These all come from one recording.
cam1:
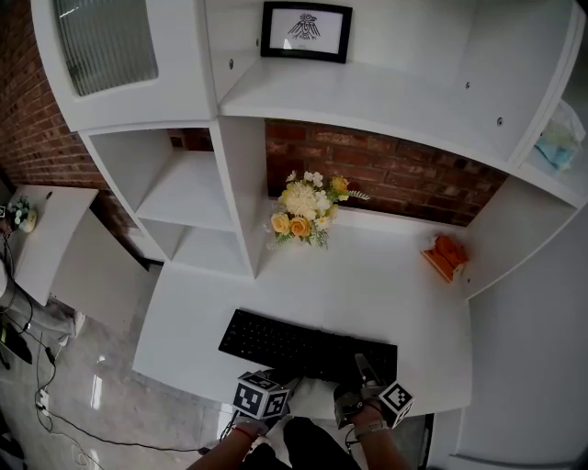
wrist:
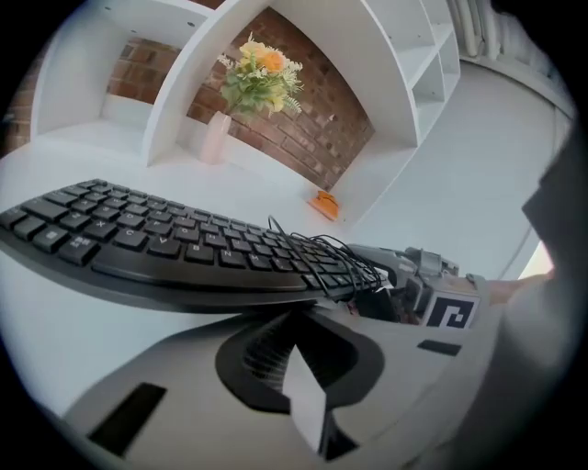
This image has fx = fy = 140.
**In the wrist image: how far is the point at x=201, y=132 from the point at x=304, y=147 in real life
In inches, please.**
16.2

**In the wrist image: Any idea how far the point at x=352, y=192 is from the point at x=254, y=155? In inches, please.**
18.0

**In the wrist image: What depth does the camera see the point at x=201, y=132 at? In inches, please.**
11.3

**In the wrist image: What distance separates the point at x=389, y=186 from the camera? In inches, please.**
19.4

